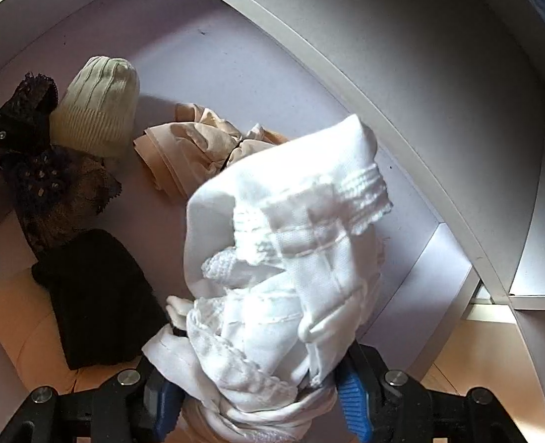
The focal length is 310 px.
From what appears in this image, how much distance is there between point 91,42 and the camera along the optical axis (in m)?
0.25

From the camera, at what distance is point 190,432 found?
0.287ft

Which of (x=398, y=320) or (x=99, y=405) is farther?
(x=398, y=320)

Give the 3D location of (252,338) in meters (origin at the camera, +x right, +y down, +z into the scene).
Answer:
(-0.005, 0.031, 0.077)

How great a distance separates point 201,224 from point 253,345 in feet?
0.12

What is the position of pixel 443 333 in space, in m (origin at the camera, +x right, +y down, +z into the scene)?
(0.158, 0.100, 0.235)

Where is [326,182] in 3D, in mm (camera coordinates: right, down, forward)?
(13, -10, 75)

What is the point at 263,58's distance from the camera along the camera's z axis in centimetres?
29.7

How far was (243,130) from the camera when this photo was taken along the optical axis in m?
0.28

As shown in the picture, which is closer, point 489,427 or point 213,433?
point 489,427

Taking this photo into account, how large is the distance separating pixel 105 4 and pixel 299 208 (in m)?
0.38

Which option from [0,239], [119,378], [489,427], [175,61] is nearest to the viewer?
[489,427]

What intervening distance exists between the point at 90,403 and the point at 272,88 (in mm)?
302

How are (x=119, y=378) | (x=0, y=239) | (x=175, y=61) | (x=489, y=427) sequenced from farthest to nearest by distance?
(x=175, y=61) → (x=0, y=239) → (x=119, y=378) → (x=489, y=427)

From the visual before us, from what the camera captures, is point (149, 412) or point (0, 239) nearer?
point (149, 412)

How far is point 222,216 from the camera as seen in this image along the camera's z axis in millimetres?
83

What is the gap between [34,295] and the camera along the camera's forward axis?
0.464 ft

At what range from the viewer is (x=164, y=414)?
0.07 m

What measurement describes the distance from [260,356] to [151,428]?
0.118 feet

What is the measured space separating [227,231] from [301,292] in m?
0.03

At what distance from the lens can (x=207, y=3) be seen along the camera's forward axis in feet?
0.97

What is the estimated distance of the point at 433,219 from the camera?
0.31 meters

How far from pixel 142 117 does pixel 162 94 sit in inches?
1.26
